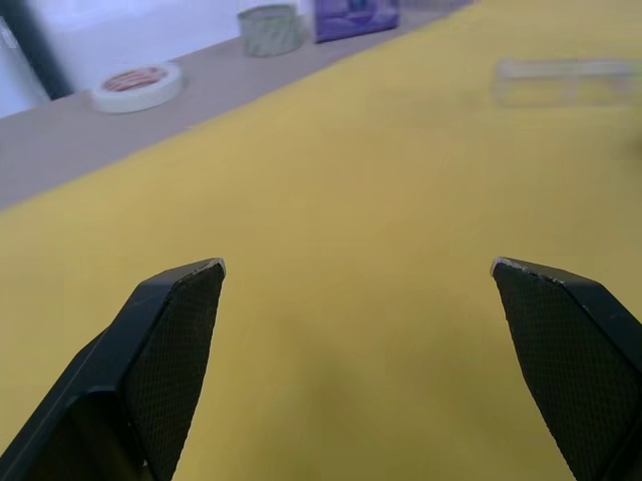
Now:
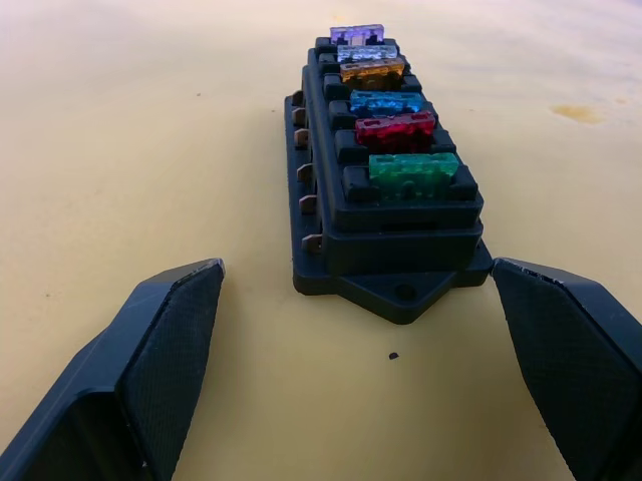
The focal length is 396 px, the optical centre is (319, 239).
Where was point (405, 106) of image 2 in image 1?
out of view
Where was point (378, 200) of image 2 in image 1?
out of view
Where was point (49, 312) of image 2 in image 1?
out of view
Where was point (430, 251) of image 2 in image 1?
out of view
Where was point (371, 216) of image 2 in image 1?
out of view
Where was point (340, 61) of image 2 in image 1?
out of view
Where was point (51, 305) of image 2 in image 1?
out of view
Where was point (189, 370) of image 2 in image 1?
on the gripper
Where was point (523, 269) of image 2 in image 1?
on the gripper
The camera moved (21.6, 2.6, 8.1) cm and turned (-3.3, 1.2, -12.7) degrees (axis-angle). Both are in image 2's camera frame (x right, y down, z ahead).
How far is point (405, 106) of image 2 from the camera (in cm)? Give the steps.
In image 1: out of view, so can't triangulate
Depth: about 11.5 cm
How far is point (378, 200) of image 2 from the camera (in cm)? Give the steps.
In image 1: out of view, so can't triangulate
Depth: about 9.5 cm
